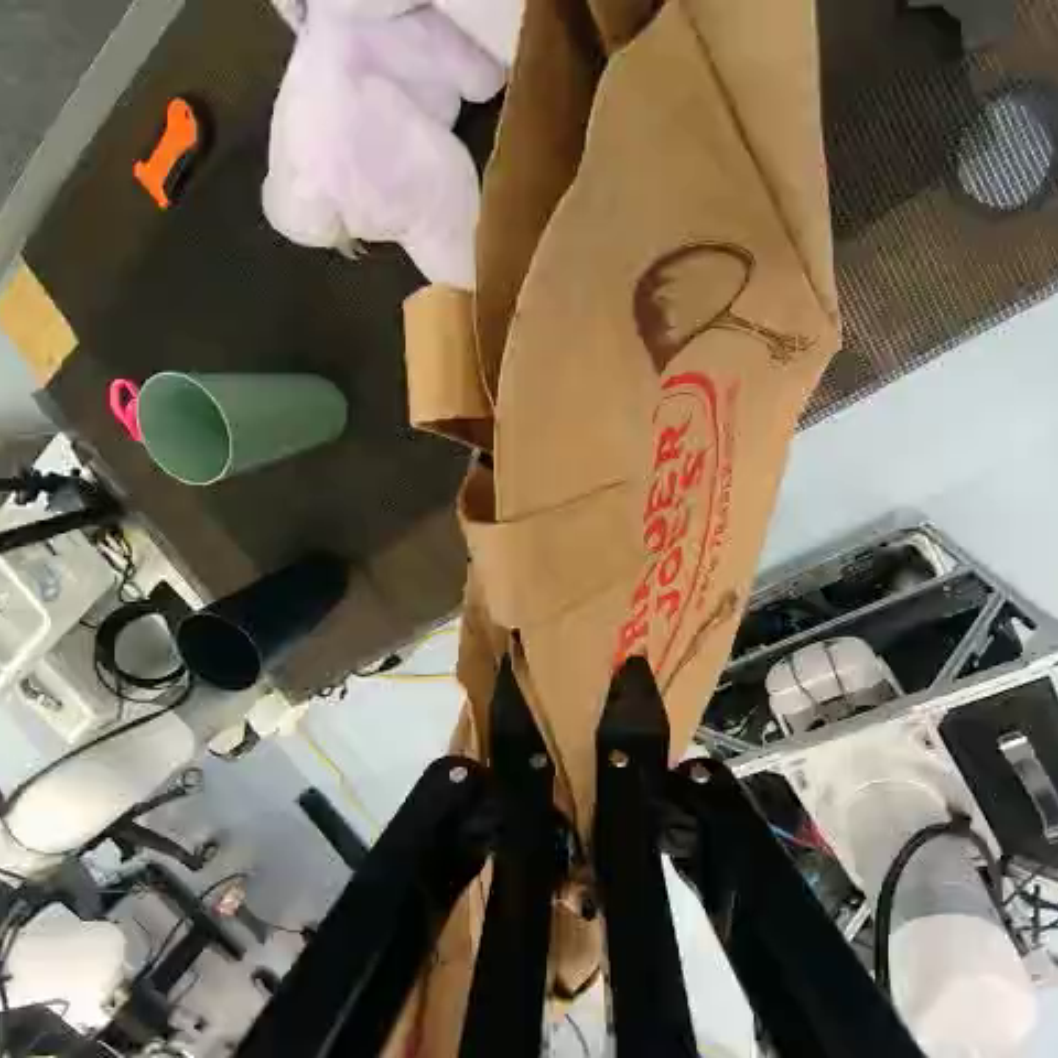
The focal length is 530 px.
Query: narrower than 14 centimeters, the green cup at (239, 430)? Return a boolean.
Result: True
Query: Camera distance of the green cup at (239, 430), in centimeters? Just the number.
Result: 42.2
